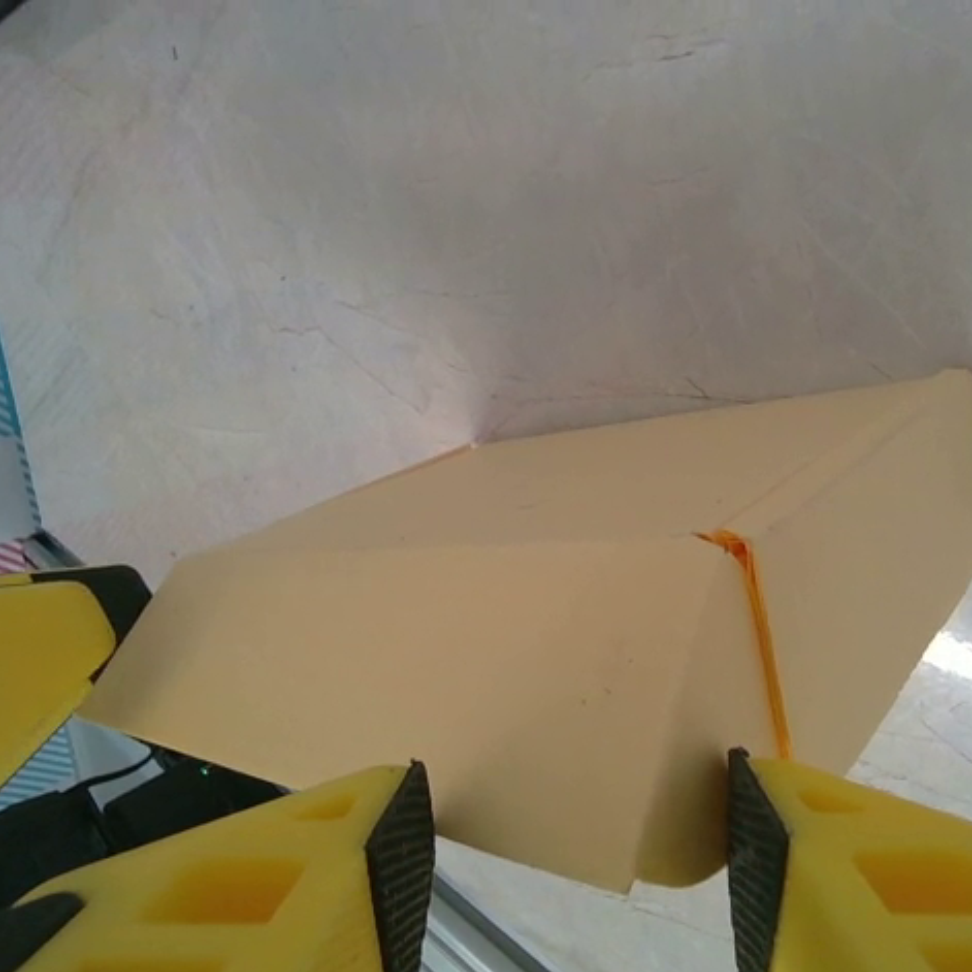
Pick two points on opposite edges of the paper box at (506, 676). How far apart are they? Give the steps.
Real span ≈ 15.5 cm
Opposite edges: (137, 735), (954, 606)
Span in the image = √((954 - 137)² + (735 - 606)²) = 827 px
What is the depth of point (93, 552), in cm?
54.8
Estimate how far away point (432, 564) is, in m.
0.125
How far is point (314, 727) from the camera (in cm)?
12.1
